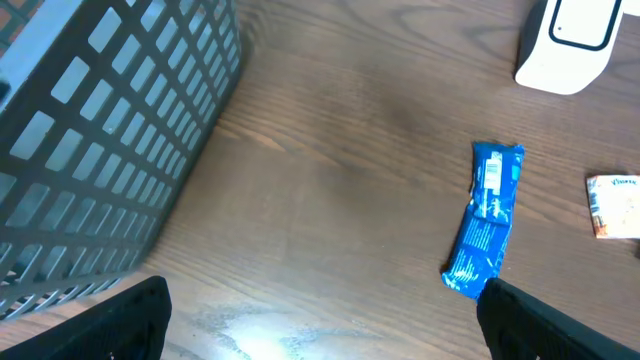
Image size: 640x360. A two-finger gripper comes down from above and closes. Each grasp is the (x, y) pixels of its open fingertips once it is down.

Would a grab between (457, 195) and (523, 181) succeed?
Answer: Yes

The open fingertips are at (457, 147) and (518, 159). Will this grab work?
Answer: No

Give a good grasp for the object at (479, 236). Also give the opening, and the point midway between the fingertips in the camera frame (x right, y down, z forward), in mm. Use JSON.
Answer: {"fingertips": [[458, 207], [513, 225]], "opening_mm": 69, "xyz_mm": [199, 43, 394]}

